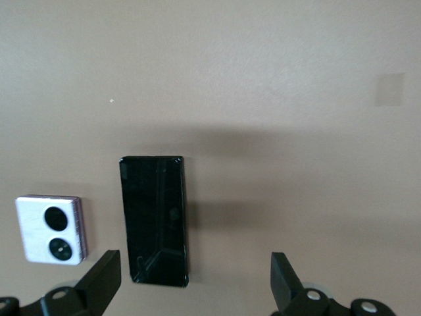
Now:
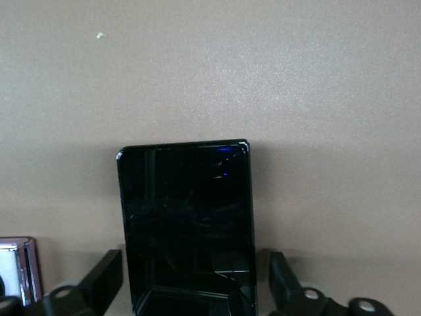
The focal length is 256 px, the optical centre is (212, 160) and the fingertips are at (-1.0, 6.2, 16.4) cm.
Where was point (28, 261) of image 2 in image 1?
[78, 209]
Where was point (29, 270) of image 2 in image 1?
[78, 213]
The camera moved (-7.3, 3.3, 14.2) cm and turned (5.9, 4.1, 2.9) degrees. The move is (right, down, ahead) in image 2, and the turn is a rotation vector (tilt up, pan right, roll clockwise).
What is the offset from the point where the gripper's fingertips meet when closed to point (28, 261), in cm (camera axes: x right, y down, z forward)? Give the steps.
Match in image 1: (78, 209)
Lens distortion: small
Corrected for the turn = (78, 209) rotated by (-5.9, -4.1, -2.9) degrees = (53, 247)
Disparity in x = 53 - 28 = 25 px
Pixels from centre = 53 - 212 = -159 px
Depth = (focal length * move right - pixels from centre * move ahead) / disparity = (256 * (-7.3) - (-159) * 14.2) / 25 = (-1868.8 - (-2257.8)) / 25 = 389 / 25 = 15.6 cm
Right of the camera ≈ -11.4 cm
Down from the camera ≈ 6.2 cm
From the fingertips = (right, down, depth) - fingertips = (-11.4, 6.2, 15.6) - (-1.0, 6.2, 16.4) = (-10.4, 0.0, -0.8) cm
Would closing now pinch that exact spot? no
